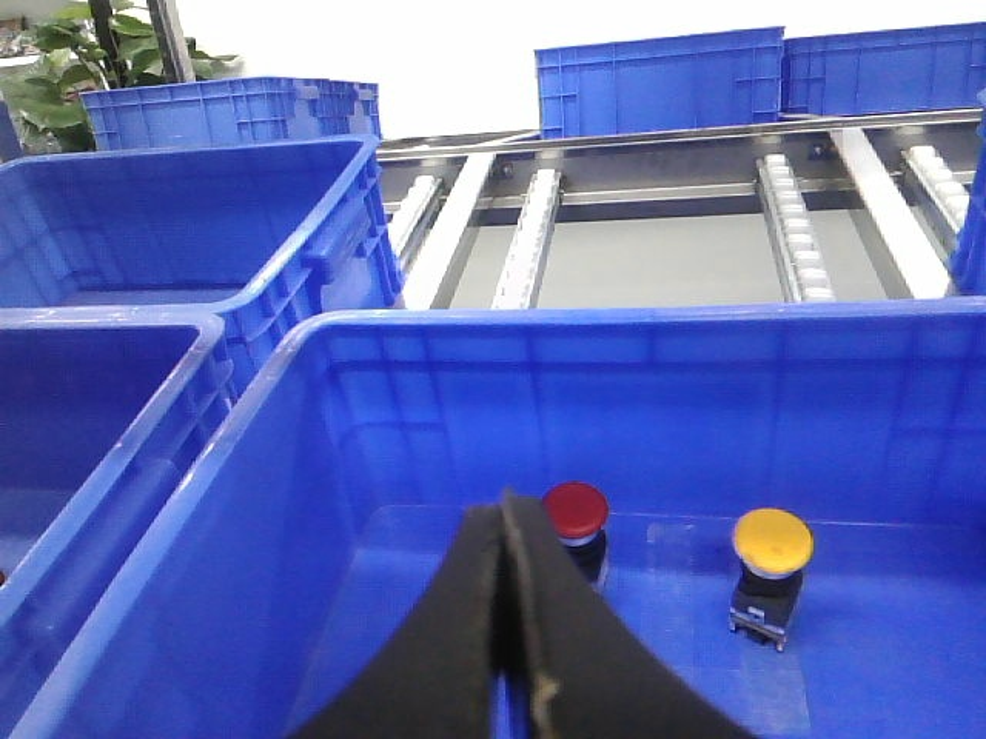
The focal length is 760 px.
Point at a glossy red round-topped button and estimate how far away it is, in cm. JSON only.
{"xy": [576, 507], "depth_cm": 42.9}
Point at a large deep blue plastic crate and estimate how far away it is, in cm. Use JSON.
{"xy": [234, 111], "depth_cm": 154.8}
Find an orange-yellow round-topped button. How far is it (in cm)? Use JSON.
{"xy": [772, 539], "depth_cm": 39.2}
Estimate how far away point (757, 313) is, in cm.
41.1
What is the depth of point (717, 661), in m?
0.432
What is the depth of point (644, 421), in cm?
46.4
